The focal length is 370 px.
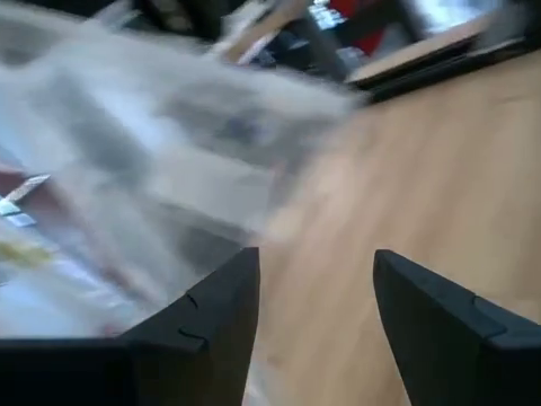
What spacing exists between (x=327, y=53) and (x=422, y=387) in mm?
1305

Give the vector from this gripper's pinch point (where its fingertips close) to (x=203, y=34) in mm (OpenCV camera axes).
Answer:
(-54, -118, 106)

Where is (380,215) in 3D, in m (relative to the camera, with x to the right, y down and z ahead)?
(0.125, 0.015, 0.408)

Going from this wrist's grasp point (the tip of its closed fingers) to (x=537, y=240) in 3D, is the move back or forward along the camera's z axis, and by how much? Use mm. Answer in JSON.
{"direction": "forward", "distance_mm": 156}

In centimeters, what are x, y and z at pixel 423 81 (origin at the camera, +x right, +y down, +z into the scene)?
(23.4, -18.6, 54.8)

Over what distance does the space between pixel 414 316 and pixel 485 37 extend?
0.55 meters

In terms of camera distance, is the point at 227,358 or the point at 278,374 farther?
the point at 278,374

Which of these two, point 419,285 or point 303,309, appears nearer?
point 419,285

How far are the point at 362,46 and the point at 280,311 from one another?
5.880 feet

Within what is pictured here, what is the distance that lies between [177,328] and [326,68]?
1334mm

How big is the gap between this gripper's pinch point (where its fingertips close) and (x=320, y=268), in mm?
311

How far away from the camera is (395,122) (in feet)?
1.76

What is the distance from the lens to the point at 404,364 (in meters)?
0.08

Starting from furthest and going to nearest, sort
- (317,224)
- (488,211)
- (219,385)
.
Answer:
(317,224), (488,211), (219,385)

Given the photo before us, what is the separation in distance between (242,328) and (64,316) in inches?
47.31

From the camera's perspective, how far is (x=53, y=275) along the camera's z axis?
3.506 ft

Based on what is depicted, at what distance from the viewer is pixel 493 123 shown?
391mm

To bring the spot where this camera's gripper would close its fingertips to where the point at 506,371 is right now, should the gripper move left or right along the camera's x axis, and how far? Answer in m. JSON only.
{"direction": "right", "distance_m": 0.019}

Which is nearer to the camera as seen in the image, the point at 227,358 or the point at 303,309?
the point at 227,358

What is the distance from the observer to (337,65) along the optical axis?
1.27 metres

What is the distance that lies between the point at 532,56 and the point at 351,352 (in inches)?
16.31

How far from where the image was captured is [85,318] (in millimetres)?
1111

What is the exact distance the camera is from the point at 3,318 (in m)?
1.00

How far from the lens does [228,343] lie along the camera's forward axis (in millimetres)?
70

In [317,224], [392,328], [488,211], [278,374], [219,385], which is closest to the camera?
[219,385]

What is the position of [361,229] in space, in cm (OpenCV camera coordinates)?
(10.5, 3.0, 41.5)

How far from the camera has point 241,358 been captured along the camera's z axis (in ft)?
0.27
